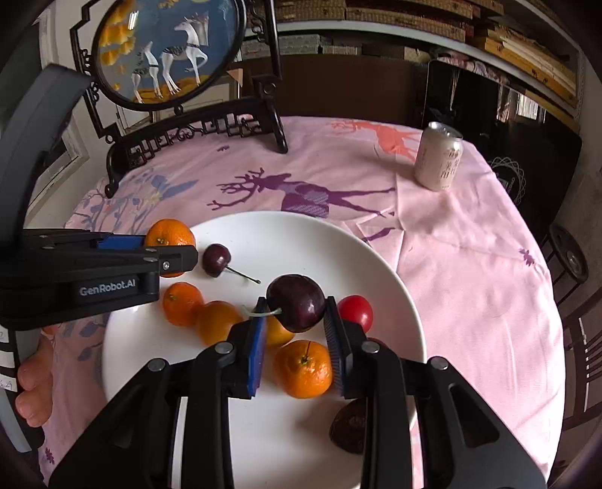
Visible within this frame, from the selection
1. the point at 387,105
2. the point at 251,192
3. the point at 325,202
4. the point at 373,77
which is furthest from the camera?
the point at 387,105

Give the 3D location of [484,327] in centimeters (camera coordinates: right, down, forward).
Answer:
(17.4, 7.7, 15.4)

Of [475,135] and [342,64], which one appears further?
[475,135]

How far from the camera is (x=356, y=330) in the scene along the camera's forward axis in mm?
91

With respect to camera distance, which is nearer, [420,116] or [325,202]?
[325,202]

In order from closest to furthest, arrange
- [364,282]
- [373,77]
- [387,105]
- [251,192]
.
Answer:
[364,282] < [251,192] < [373,77] < [387,105]

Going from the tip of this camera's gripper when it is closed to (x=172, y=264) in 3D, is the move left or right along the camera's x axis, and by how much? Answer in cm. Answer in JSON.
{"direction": "left", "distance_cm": 7.8}

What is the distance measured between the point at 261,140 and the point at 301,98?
68.2 cm

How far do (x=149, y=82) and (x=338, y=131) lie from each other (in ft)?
1.281

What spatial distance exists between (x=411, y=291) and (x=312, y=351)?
114 mm

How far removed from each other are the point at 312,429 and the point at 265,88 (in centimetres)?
47.6

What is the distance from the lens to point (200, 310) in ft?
0.517

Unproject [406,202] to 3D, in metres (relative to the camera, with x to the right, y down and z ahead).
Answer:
(0.138, -0.055, 0.269)

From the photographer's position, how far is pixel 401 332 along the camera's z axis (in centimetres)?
14.6

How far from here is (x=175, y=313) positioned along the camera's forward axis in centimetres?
15.9

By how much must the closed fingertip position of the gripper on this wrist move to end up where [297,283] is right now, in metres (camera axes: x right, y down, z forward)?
(-0.002, -0.019, -0.018)

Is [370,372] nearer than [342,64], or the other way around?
[370,372]

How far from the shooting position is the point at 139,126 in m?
1.052

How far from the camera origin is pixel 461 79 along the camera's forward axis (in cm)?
102.3

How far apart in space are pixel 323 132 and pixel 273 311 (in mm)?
414

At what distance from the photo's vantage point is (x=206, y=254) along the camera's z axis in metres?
0.195

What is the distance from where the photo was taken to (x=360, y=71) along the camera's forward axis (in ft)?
2.438

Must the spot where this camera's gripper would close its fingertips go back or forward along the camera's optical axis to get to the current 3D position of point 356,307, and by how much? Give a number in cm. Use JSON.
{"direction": "forward", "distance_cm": 2.5}

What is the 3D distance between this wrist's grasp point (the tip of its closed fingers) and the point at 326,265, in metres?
0.081

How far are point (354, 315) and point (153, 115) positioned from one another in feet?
5.065

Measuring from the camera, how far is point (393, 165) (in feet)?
1.090

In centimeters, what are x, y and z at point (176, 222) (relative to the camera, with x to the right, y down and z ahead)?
(-9.3, -1.8, 16.0)
